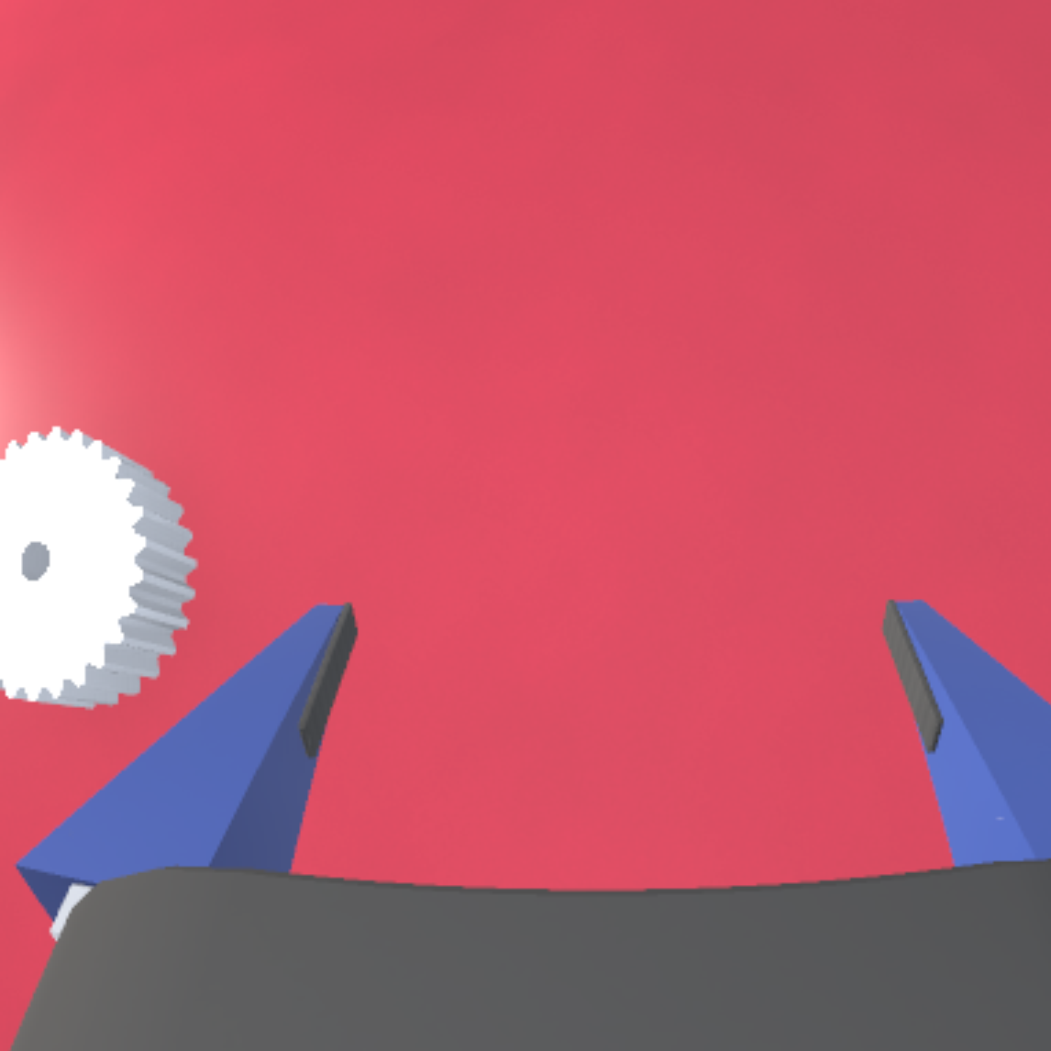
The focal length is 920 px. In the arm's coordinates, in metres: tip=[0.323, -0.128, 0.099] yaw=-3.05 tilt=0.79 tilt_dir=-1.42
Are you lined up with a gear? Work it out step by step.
Gear: at (89, 584)
Where the gripper would land if lowered vertically: (629, 638)
Error right in the image ≈ -0.080 m
Error up in the image ≈ 0.004 m
Image right, in the arm's axes = (cos(yaw), sin(yaw)) = (cos(-3.05), sin(-3.05)) = (-0.996, -0.091)
Image up, in the arm's axes = (-sin(yaw), cos(yaw)) = (0.091, -0.996)
Move = error right × image right + error up × image up = -0.080 × (-0.996, -0.091) + 0.004 × (0.091, -0.996) = (0.080, 0.003) m
Goal = tip + move = (0.323, -0.128) + (0.080, 0.003) = (0.403, -0.125) m
Distance to move = √(0.080² + 0.003²) = 0.080 m
Lined up (within 0.02 m)? 0.080 ≥ 0.02, so no
